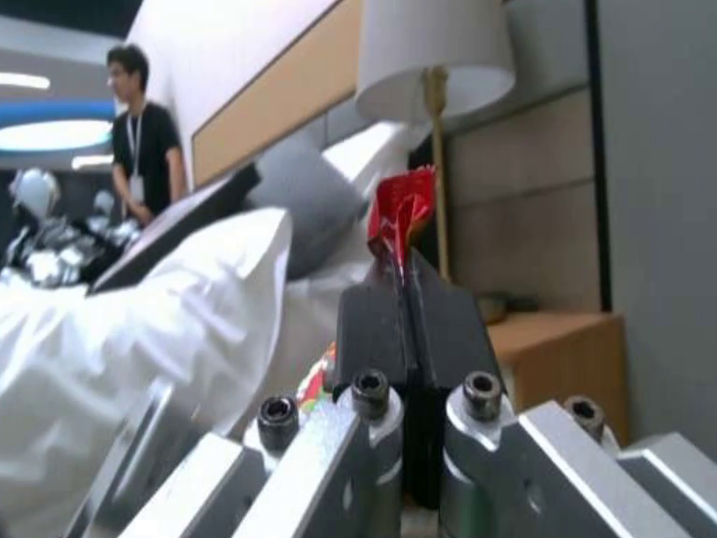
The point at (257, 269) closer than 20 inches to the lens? no
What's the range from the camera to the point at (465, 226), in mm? 1061 millimeters
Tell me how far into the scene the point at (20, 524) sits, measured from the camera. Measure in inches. 21.8 inches
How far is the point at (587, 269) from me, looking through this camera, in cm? 83.8 centimeters
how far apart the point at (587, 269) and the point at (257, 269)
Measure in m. 0.595 meters
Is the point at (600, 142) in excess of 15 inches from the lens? yes
